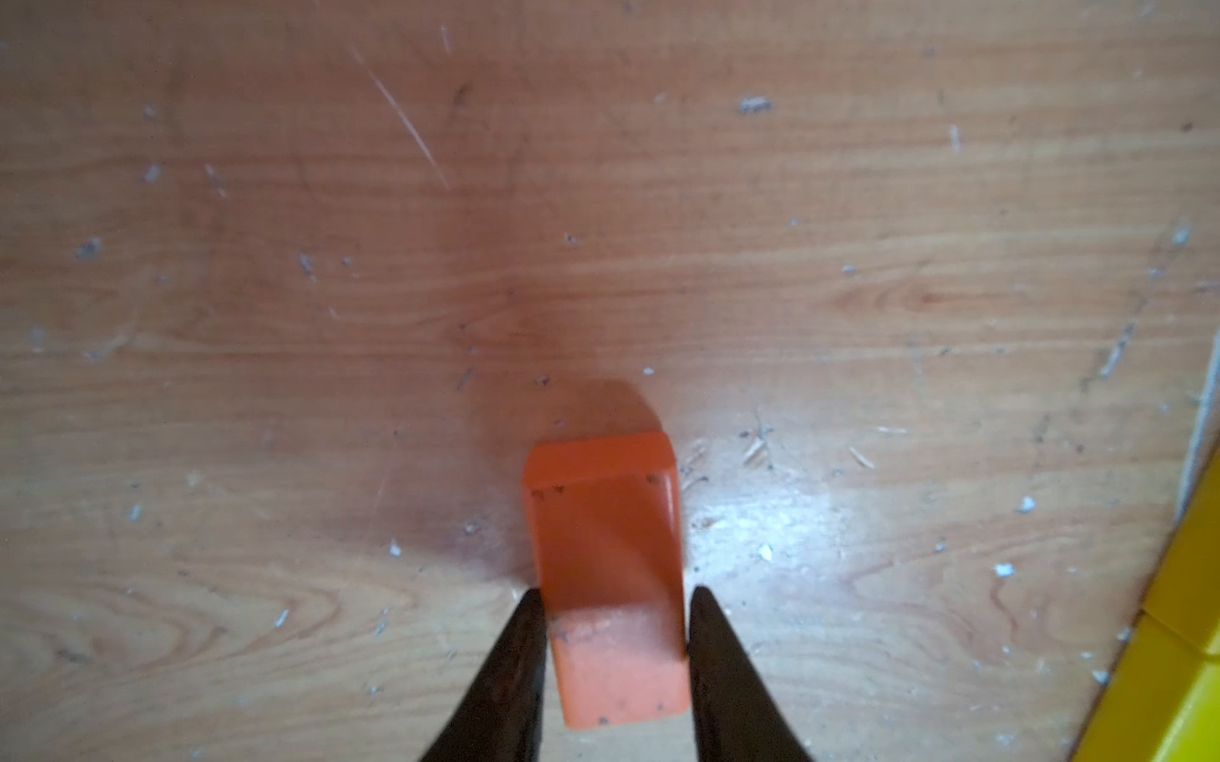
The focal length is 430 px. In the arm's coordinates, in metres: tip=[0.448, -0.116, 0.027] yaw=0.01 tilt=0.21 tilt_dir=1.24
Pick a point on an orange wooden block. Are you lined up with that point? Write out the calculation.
Orange wooden block: at (604, 528)
Going straight down, the gripper lands at: (618, 609)
Error right in the image ≈ -0.003 m
Error up in the image ≈ 0.025 m
Image right, in the arm's axes = (cos(yaw), sin(yaw)) = (cos(0.01), sin(0.01)) = (1.000, 0.010)
Image up, in the arm's axes = (-sin(yaw), cos(yaw)) = (-0.010, 1.000)
Move = error right · image right + error up · image up = -0.003 · (1.000, 0.010) + 0.025 · (-0.010, 1.000) = (-0.003, 0.025) m
Goal = tip + move = (0.448, -0.116) + (-0.003, 0.025) = (0.445, -0.091) m
Distance to move = √((-0.003)² + 0.025²) = 0.025 m
Lined up (within 0.02 m)? 0.025 ≥ 0.02, so no
